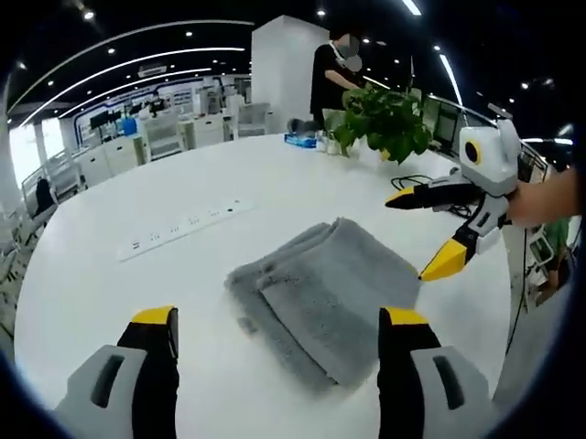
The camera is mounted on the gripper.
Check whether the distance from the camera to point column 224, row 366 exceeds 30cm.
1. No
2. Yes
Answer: 1.
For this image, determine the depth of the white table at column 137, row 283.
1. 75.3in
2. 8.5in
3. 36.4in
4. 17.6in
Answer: 2.
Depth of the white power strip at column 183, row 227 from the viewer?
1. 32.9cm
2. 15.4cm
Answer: 1.
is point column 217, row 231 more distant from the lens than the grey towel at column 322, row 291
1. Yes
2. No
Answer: 1.
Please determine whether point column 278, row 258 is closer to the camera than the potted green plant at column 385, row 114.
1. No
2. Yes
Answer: 2.
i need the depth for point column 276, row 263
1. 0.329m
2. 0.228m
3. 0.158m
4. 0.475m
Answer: 2.
